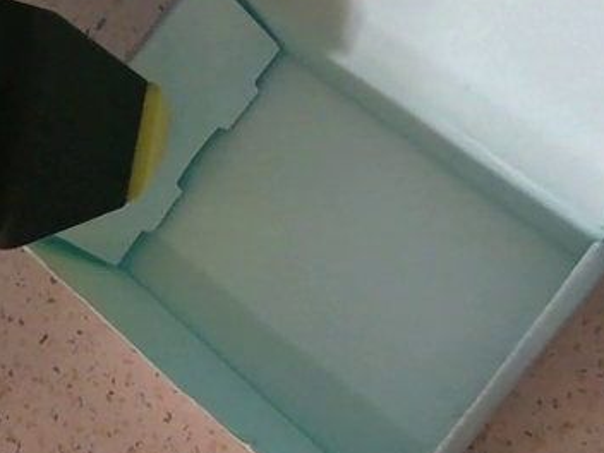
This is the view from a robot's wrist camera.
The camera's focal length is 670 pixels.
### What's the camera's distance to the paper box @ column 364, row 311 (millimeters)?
220 mm.

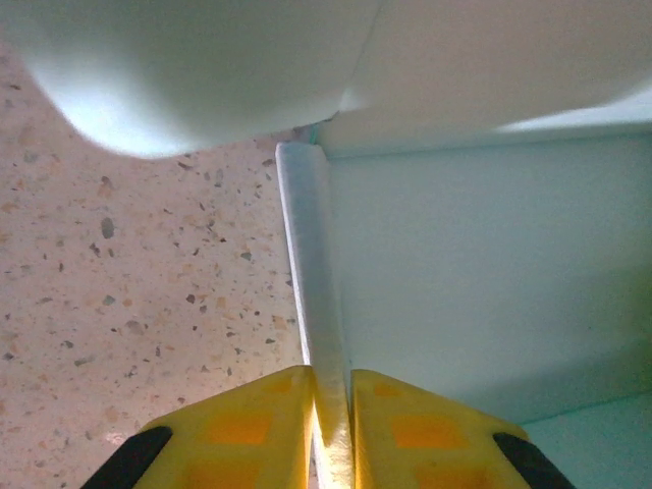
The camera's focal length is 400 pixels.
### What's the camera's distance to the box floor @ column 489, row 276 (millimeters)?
116 mm.

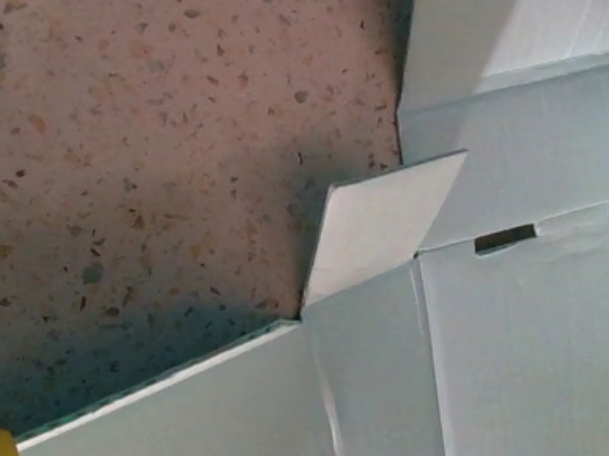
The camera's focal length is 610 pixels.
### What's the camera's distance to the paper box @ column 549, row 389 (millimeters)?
195 mm.

